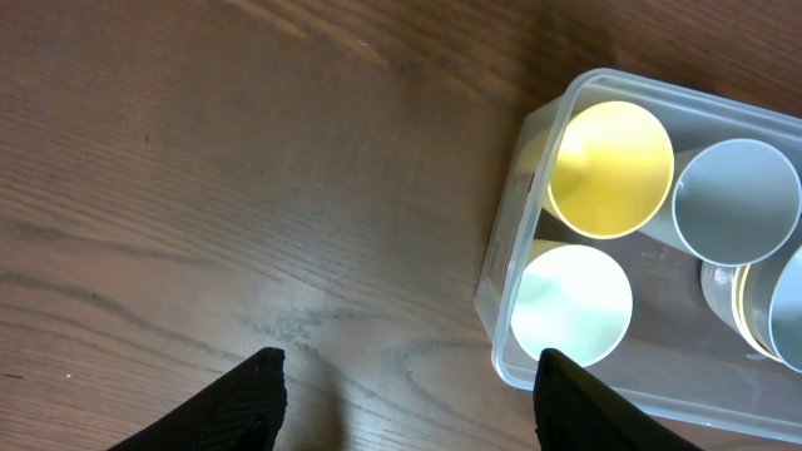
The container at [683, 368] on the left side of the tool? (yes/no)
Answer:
no
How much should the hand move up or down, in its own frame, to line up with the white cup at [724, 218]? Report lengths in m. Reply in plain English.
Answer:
The TCP, moving up or down in the end effector's frame to center on the white cup at [724, 218], needs to go 0.042 meters down.
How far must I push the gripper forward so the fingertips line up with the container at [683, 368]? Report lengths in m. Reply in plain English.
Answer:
Along the gripper's pointing direction, the container at [683, 368] lies ahead of the fingertips by 0.192 meters.
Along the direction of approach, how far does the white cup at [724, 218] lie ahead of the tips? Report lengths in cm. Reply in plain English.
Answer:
Along the gripper's pointing direction, the white cup at [724, 218] lies ahead of the fingertips by 17.5 centimeters.
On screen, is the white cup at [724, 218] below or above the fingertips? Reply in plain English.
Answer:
In the photo, the white cup at [724, 218] is above the fingertips.
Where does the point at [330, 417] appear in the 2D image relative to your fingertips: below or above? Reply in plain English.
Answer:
In the 2D image, the point at [330, 417] is below the fingertips.
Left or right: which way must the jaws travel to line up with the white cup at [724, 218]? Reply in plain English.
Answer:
Horizontally, the white cup at [724, 218] is offset from the gripper to the right.
